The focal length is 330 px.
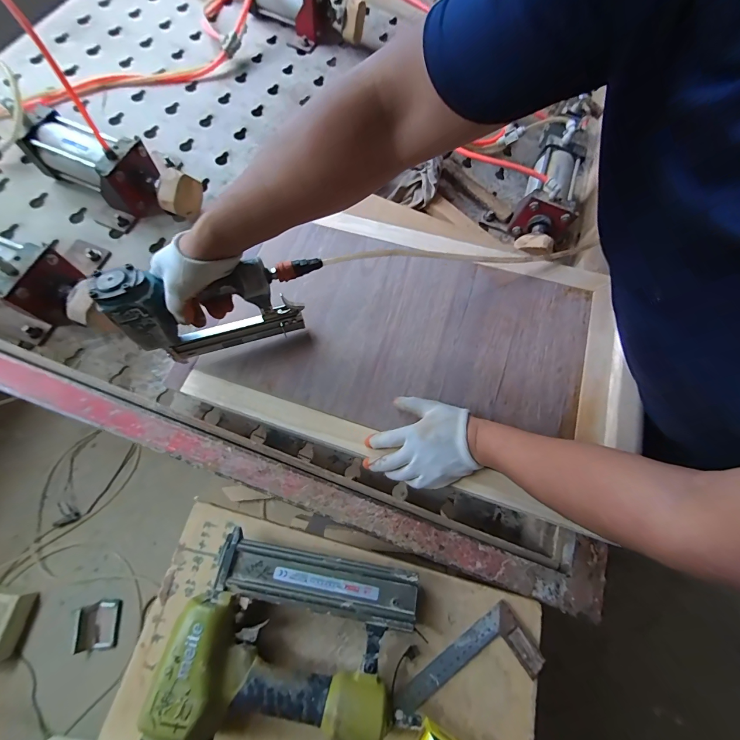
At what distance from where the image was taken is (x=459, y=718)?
0.382 metres

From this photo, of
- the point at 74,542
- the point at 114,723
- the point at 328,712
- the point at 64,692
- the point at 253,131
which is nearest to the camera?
the point at 328,712

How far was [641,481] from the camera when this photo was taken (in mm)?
260

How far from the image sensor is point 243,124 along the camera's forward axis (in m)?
0.796

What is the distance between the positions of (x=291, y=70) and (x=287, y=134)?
806 millimetres

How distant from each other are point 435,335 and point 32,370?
0.584m

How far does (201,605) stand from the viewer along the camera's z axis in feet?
1.260

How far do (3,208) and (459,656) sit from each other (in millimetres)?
1099

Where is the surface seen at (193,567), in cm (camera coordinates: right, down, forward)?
(-23.7, 26.5, 44.8)

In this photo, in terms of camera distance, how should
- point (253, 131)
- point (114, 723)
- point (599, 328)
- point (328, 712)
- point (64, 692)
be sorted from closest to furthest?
point (328, 712)
point (114, 723)
point (599, 328)
point (253, 131)
point (64, 692)

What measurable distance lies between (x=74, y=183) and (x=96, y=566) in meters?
1.160

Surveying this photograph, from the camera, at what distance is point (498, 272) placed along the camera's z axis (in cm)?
57.6

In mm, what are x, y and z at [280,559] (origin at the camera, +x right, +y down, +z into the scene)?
(-112, 236, 415)

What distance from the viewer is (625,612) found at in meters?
1.224

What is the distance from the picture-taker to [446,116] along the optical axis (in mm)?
267

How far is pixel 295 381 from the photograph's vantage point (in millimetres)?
519

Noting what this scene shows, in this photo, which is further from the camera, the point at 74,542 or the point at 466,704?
the point at 74,542

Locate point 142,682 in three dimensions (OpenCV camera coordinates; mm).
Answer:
(-275, 378, 403)

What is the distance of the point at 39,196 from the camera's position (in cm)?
68.3

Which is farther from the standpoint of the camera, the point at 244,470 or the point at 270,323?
the point at 270,323

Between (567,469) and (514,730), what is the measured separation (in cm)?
32.2

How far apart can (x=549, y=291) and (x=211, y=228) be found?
1.690 feet

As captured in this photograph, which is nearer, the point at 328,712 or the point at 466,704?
the point at 328,712
